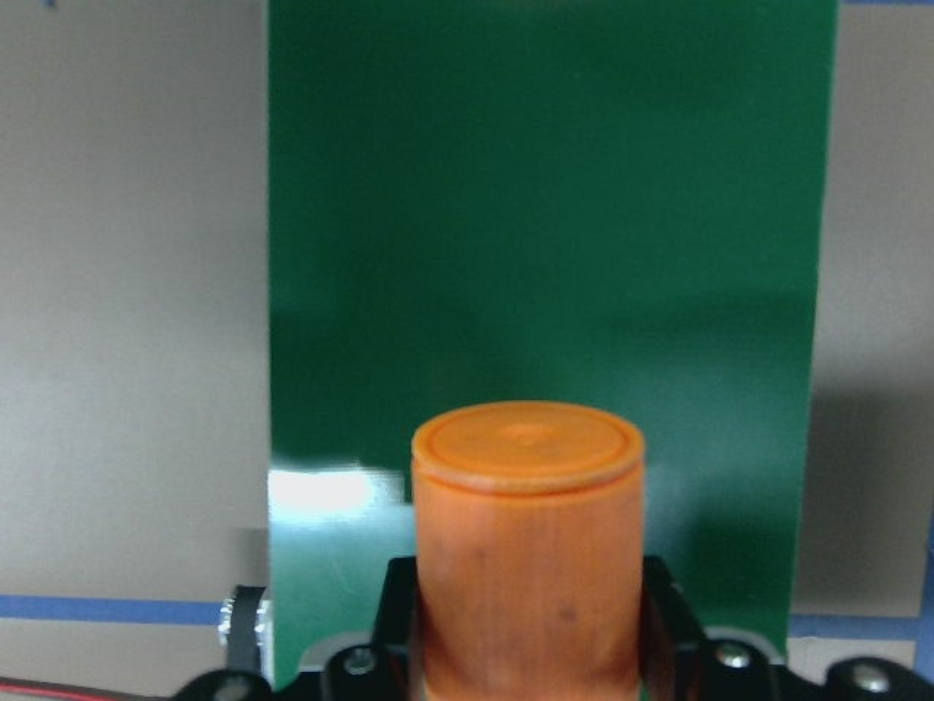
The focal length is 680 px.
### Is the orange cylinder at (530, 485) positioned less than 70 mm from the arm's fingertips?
yes

